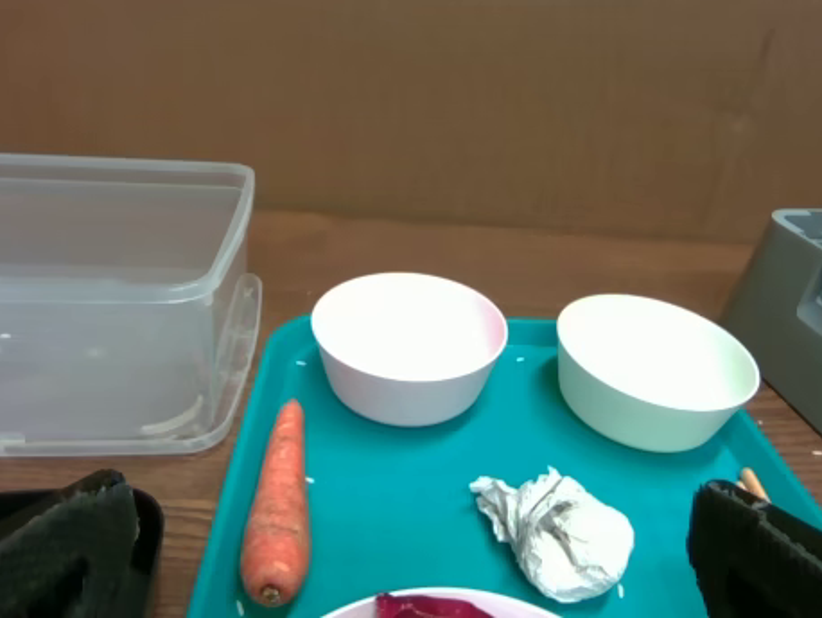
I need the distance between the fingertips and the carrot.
185 millimetres
